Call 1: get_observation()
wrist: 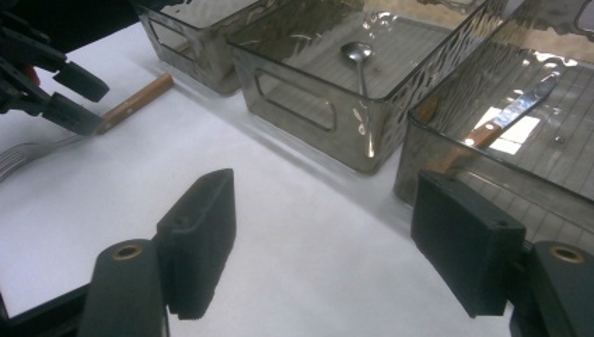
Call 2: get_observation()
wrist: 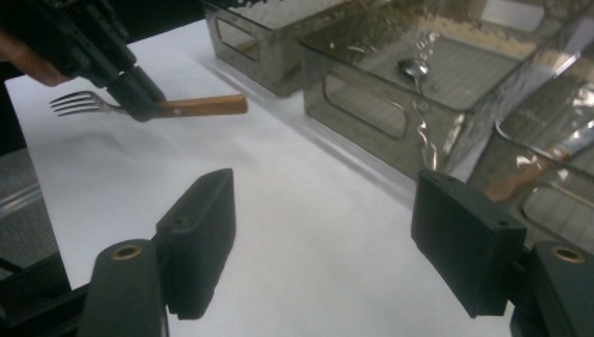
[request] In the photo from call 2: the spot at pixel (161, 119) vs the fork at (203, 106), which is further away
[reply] the spot at pixel (161, 119)
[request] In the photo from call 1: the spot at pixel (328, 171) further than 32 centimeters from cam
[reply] nope
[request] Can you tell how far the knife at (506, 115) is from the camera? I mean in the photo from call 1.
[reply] ~26.5 centimeters
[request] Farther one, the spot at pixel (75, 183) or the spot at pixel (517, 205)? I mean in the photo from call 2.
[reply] the spot at pixel (75, 183)
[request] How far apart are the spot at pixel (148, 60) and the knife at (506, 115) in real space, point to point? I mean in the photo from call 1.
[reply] ~41.6 centimeters
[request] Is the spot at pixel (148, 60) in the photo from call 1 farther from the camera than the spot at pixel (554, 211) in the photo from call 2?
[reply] yep
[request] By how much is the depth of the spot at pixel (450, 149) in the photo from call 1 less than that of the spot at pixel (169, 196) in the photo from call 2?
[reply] 8.8 centimeters
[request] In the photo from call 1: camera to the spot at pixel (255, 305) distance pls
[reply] ~19.1 centimeters
